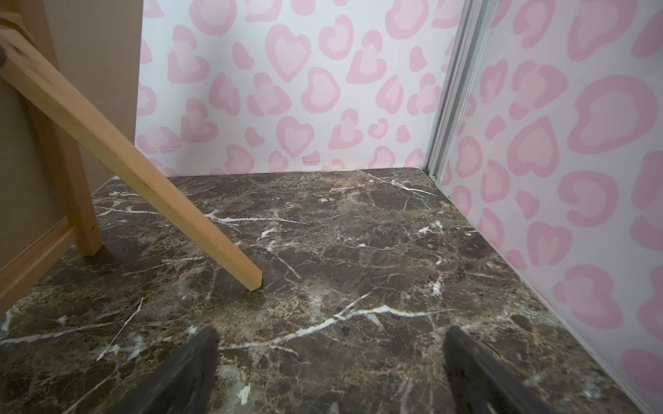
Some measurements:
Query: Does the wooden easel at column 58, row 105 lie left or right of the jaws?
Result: Left.
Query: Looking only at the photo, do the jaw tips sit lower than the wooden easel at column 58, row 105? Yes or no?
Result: Yes.
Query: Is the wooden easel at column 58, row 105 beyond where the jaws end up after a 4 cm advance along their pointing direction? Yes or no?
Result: Yes.
